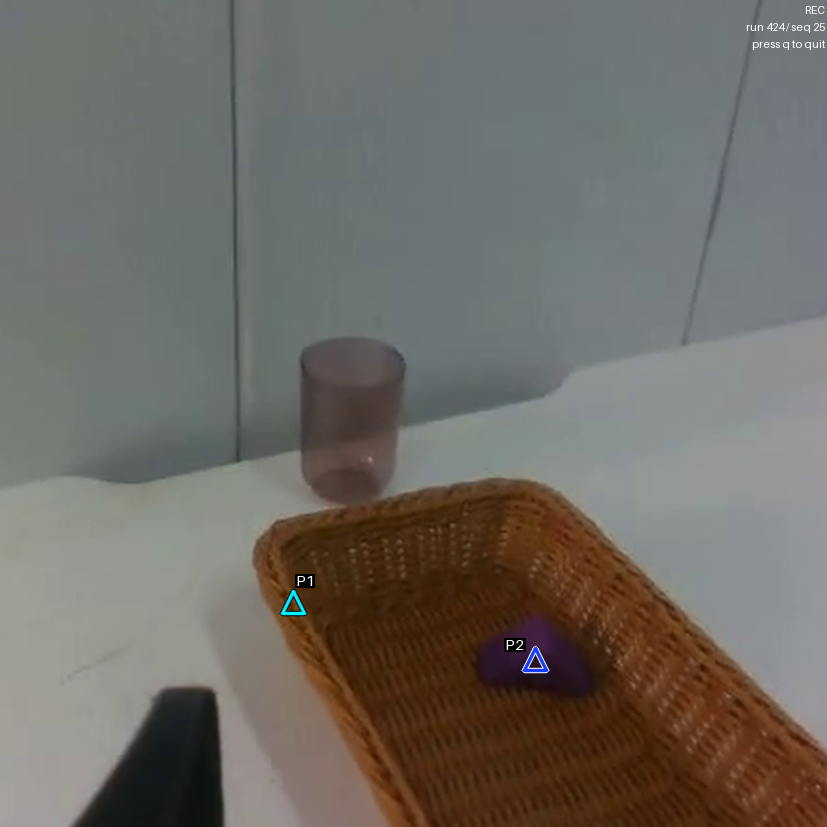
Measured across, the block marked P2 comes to 4.0 centimetres.
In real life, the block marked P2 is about 5.7 centimetres long.
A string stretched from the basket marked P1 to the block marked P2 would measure 13.3 centimetres.
